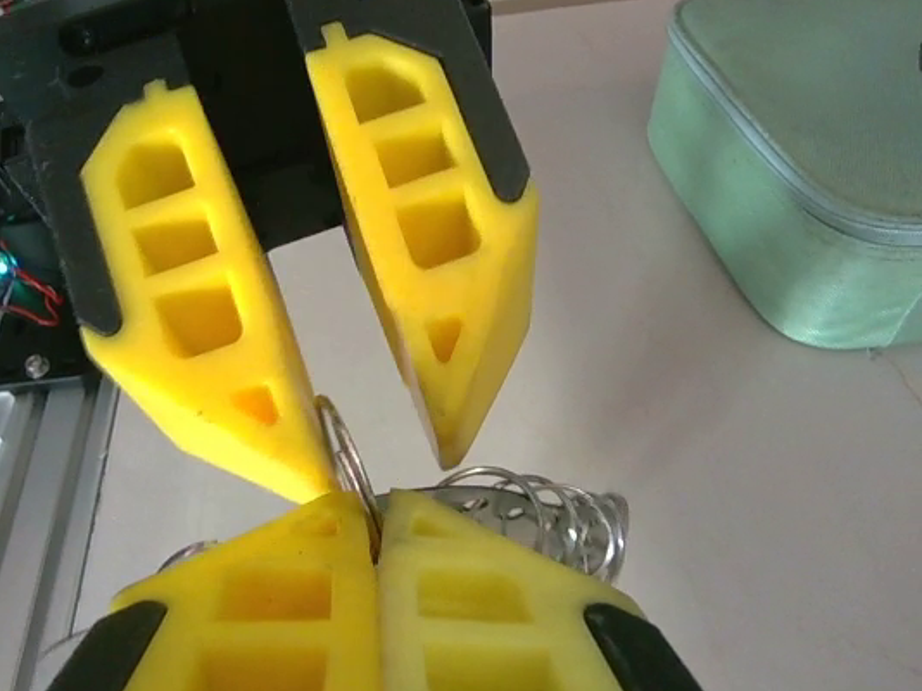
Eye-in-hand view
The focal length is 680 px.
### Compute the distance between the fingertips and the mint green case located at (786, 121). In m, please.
I estimate 0.347 m.

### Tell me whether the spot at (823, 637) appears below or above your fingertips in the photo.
The spot at (823, 637) appears below the fingertips in the photo.

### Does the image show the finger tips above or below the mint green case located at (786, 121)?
In the image, the finger tips are below the mint green case located at (786, 121).

